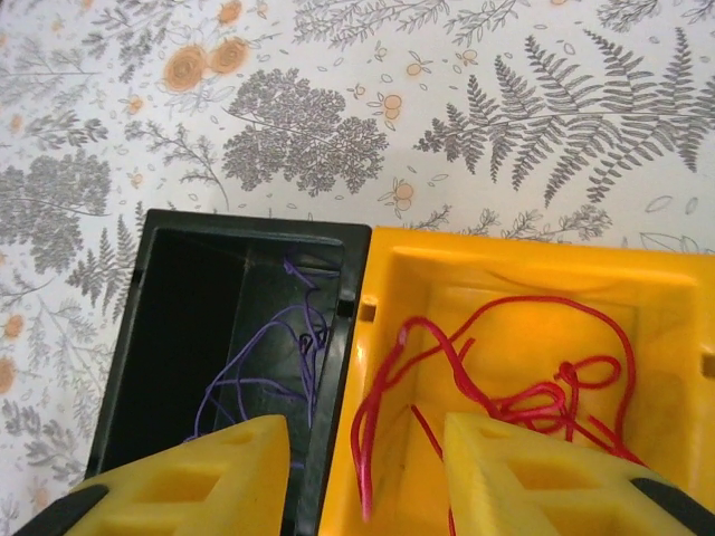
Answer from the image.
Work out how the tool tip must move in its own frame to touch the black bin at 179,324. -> 9.8 cm left / 5.5 cm down / 13.1 cm forward
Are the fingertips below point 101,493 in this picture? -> no
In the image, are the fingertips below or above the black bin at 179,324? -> below
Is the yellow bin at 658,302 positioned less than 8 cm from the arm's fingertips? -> no
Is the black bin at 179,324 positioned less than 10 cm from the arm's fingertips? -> no
